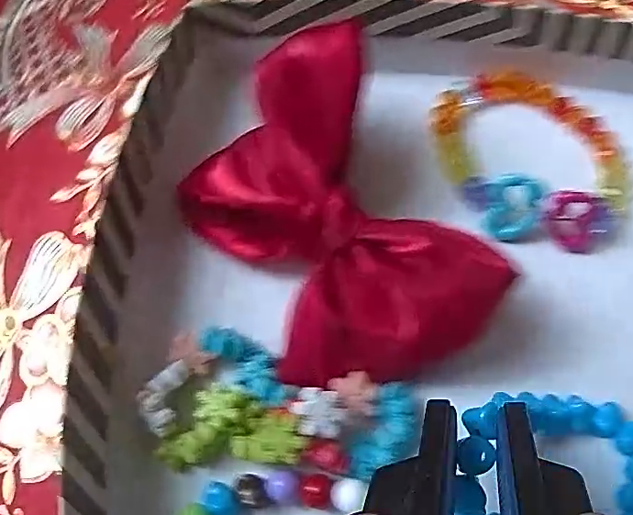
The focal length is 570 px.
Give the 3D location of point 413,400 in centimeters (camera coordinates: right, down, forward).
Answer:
(2.5, 3.9, 14.8)

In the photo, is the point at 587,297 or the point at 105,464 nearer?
the point at 105,464

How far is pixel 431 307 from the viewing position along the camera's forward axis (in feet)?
0.46

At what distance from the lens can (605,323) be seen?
15.7cm

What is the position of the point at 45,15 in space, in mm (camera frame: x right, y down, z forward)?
(-146, -121, 249)

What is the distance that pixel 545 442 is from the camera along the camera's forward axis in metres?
0.14

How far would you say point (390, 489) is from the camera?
0.309 feet

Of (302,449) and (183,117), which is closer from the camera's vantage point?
(302,449)

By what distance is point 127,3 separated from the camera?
0.24m

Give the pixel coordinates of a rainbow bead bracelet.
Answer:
(534, 155)

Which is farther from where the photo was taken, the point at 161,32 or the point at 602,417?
the point at 161,32

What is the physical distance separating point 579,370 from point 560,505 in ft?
0.27

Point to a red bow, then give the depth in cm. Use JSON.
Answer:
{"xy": [332, 229], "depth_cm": 15.6}

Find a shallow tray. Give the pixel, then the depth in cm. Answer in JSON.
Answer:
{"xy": [442, 13], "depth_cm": 17.7}

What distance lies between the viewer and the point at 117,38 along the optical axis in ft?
0.77

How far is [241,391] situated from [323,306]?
32mm

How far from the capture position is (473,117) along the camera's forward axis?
0.631 feet

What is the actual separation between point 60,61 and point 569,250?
229 millimetres

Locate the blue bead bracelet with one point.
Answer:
[626, 442]

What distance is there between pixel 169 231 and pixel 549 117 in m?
0.14

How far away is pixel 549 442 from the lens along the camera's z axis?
0.14 m
